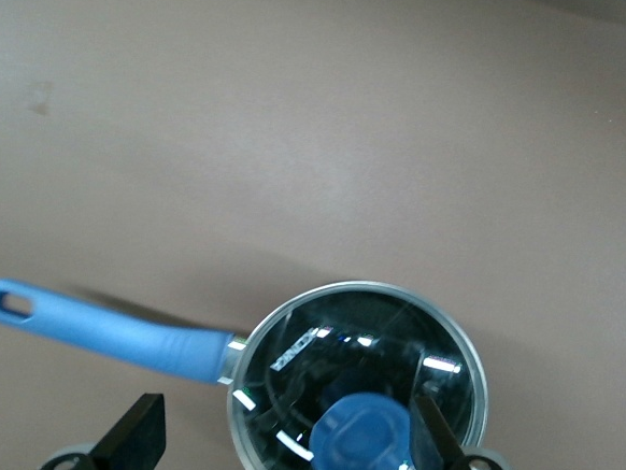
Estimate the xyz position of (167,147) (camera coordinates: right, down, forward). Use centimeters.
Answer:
(-12.7, -7.6, 36.5)

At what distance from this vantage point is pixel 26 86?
370 millimetres

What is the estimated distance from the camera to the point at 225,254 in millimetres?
363

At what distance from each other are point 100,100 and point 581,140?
41.5cm

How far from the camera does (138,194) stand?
366 millimetres

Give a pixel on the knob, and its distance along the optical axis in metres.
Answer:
[365,446], 0.229 metres

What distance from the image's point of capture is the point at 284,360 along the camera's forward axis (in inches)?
11.31

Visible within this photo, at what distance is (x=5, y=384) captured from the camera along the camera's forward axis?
14.64 inches

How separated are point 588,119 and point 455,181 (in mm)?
123

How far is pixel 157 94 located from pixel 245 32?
0.093 m

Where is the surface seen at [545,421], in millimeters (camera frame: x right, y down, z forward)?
(201, 161, 352)

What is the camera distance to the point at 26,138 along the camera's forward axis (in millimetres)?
370

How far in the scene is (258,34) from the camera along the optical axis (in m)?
0.361

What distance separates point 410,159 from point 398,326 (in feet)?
0.482

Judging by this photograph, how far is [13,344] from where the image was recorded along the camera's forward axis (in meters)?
0.372
